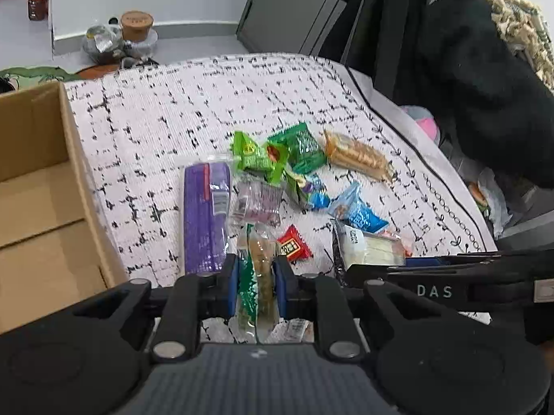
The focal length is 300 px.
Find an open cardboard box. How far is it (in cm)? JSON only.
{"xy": [15, 212], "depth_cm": 20.1}
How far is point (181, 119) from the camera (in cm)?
31.8
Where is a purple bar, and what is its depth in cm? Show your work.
Pixel: (206, 216)
Endpoints: (182, 217), (226, 218)
Apparent size = √((226 − 182)² + (218 − 217)²) = 44 px
True size ≈ 3.7 cm
Depth = focal length × true size ÷ apparent size = 300 × 3.7 ÷ 44 = 25.2 cm
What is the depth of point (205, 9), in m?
1.230
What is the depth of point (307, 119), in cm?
38.0
